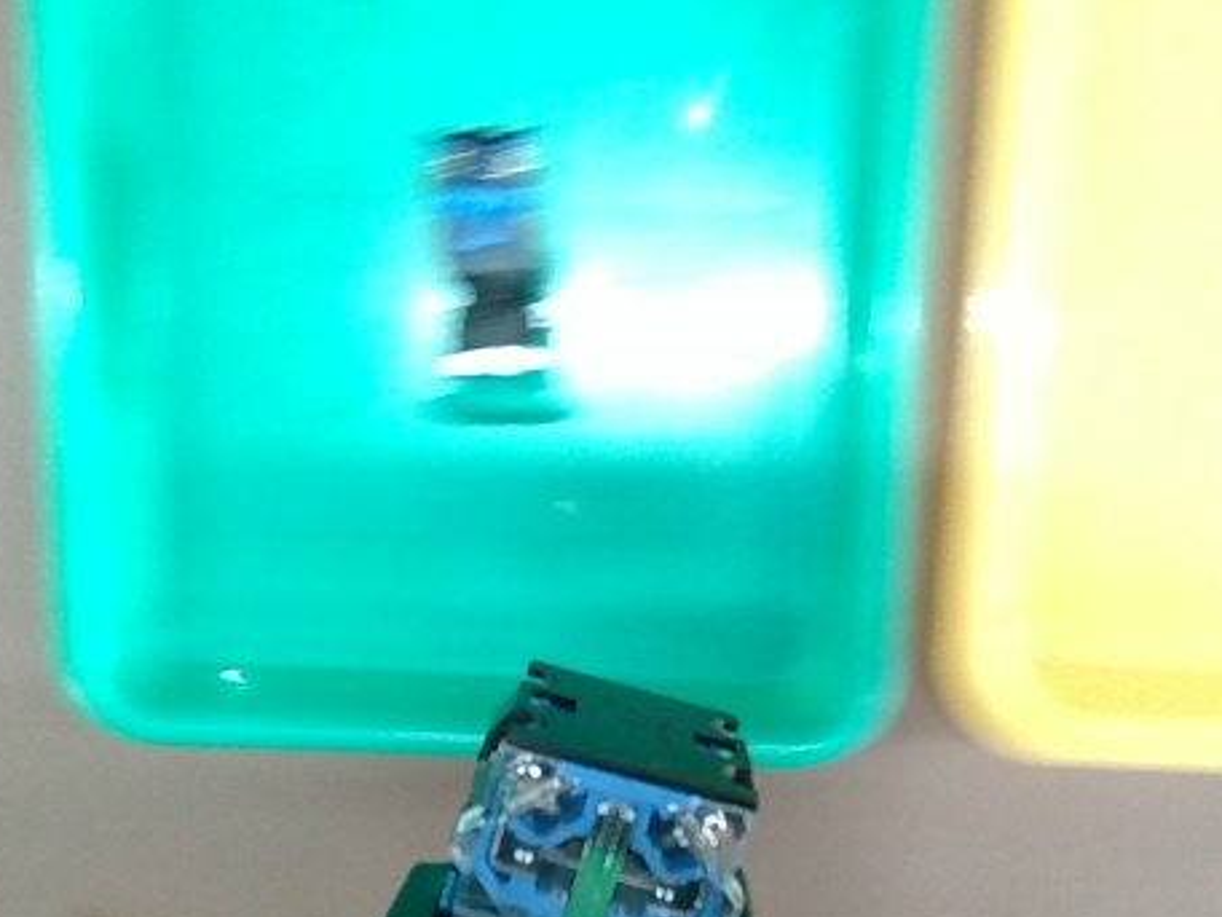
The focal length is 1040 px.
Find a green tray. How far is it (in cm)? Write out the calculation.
Position in the image: (320, 545)
Endpoints: (38, 333), (923, 333)
Size in the image = 923 − 38 = 885 px
Physical size ≈ 25.9 cm
Depth = focal length × physical size ÷ size in the image = 1040 × 25.9 ÷ 885 = 30.4 cm
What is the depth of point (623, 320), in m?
0.320
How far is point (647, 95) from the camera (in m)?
0.310
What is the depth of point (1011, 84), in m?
0.285
